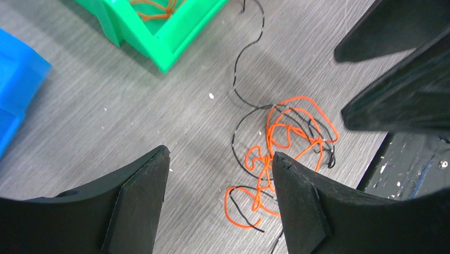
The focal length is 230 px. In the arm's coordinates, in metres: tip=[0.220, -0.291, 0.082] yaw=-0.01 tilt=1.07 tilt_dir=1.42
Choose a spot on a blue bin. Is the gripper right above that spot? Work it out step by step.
Blue bin: at (24, 67)
Spot straight below the gripper: (202, 160)
Offset right in the image ≈ -0.125 m
Offset up in the image ≈ 0.055 m
Image right, in the arm's axes = (cos(yaw), sin(yaw)) = (cos(-0.01), sin(-0.01)) = (1.000, -0.010)
Image up, in the arm's axes = (-sin(yaw), cos(yaw)) = (0.010, 1.000)
Move = offset right * image right + offset up * image up = -0.125 * (1.000, -0.010) + 0.055 * (0.010, 1.000) = (-0.124, 0.056) m
Goal = tip + move = (0.220, -0.291) + (-0.124, 0.056) = (0.096, -0.235) m
Length of the move = sqrt((-0.124)^2 + 0.056^2) = 0.136 m
Lined up (within 0.02 m)? 0.136 >= 0.02, so no
